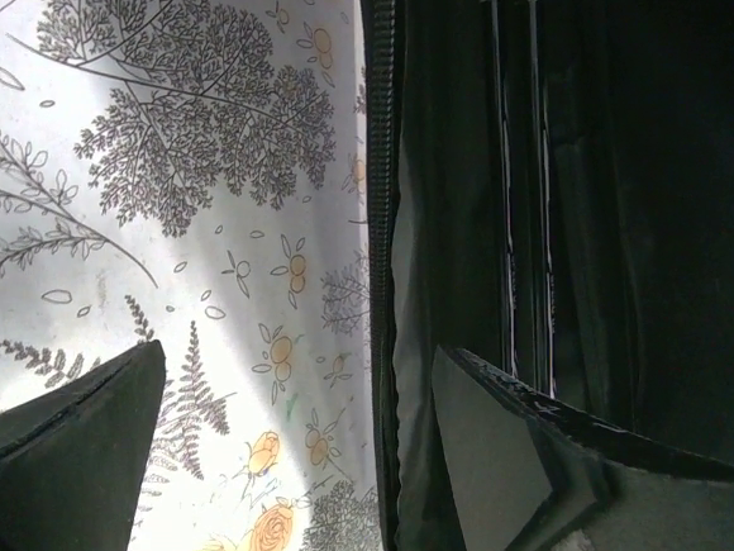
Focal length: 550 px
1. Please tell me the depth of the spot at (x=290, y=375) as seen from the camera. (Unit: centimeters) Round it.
I'd say 23 centimeters.
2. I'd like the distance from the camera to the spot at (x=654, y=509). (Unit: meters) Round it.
0.06 meters from the camera.
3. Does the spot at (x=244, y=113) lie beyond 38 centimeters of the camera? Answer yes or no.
no
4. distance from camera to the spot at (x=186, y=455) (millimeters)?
Roughly 190 millimeters.
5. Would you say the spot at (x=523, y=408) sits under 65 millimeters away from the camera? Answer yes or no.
no
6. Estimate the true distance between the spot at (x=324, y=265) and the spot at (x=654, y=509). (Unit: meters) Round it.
Close to 0.19 meters.
